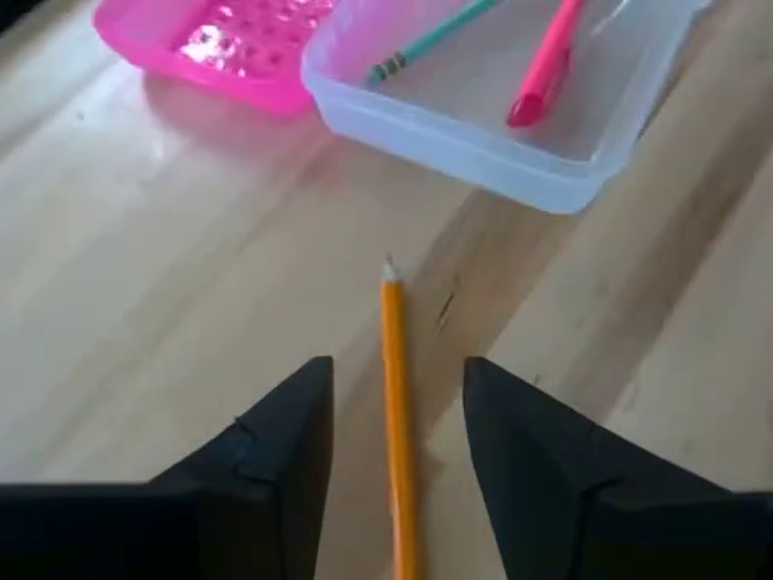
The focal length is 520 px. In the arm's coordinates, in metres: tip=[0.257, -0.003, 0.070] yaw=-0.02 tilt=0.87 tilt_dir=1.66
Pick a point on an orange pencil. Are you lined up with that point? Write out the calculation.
Orange pencil: pixel (396, 401)
Spot straight below the gripper: (418, 464)
Gap right in the picture ≈ -0.006 m
Gap up in the picture ≈ 0.021 m
Picture right, in the arm's axes = (cos(yaw), sin(yaw)) = (cos(-0.02), sin(-0.02)) = (1.000, -0.020)
Picture up, in the arm's axes = (-sin(yaw), cos(yaw)) = (0.020, 1.000)
Move = gap right × picture right + gap up × picture up = -0.006 × (1.000, -0.020) + 0.021 × (0.020, 1.000) = (-0.006, 0.021) m
New position = tip + move = (0.257, -0.003) + (-0.006, 0.021) = (0.251, 0.018) m
Length of the move = √((-0.006)² + 0.021²) = 0.022 m
Lined up (within 0.02 m)? 0.022 ≥ 0.02, so no
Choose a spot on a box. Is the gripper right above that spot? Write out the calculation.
Box: pixel (500, 97)
Spot straight below the gripper: (418, 464)
Gap right in the picture ≈ 0.048 m
Gap up in the picture ≈ 0.163 m
Picture right, in the arm's axes = (cos(yaw), sin(yaw)) = (cos(-0.02), sin(-0.02)) = (1.000, -0.020)
Picture up, in the arm's axes = (-sin(yaw), cos(yaw)) = (0.020, 1.000)
Move = gap right × picture right + gap up × picture up = 0.048 × (1.000, -0.020) + 0.163 × (0.020, 1.000) = (0.051, 0.162) m
New position = tip + move = (0.257, -0.003) + (0.051, 0.162) = (0.308, 0.159) m
Length of the move = √(0.051² + 0.162²) = 0.170 m
Lined up (within 0.02 m)? 0.170 ≥ 0.02, so no
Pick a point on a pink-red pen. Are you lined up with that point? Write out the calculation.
Pink-red pen: pixel (546, 65)
Spot straight below the gripper: (418, 464)
Gap right in the picture ≈ 0.069 m
Gap up in the picture ≈ 0.169 m
Picture right, in the arm's axes = (cos(yaw), sin(yaw)) = (cos(-0.02), sin(-0.02)) = (1.000, -0.020)
Picture up, in the arm's axes = (-sin(yaw), cos(yaw)) = (0.020, 1.000)
Move = gap right × picture right + gap up × picture up = 0.069 × (1.000, -0.020) + 0.169 × (0.020, 1.000) = (0.072, 0.168) m
New position = tip + move = (0.257, -0.003) + (0.072, 0.168) = (0.329, 0.165) m
Length of the move = √(0.072² + 0.168²) = 0.183 m
Lined up (within 0.02 m)? 0.183 ≥ 0.02, so no
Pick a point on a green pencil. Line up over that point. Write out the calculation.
Green pencil: pixel (427, 37)
Spot straight below the gripper: (418, 464)
Gap right in the picture ≈ 0.017 m
Gap up in the picture ≈ 0.203 m
Picture right, in the arm's axes = (cos(yaw), sin(yaw)) = (cos(-0.02), sin(-0.02)) = (1.000, -0.020)
Picture up, in the arm's axes = (-sin(yaw), cos(yaw)) = (0.020, 1.000)
Move = gap right × picture right + gap up × picture up = 0.017 × (1.000, -0.020) + 0.203 × (0.020, 1.000) = (0.021, 0.203) m
New position = tip + move = (0.257, -0.003) + (0.021, 0.203) = (0.278, 0.200) m
Length of the move = √(0.021² + 0.203²) = 0.204 m
Already lined up (within 0.02 m)? 0.204 ≥ 0.02, so no
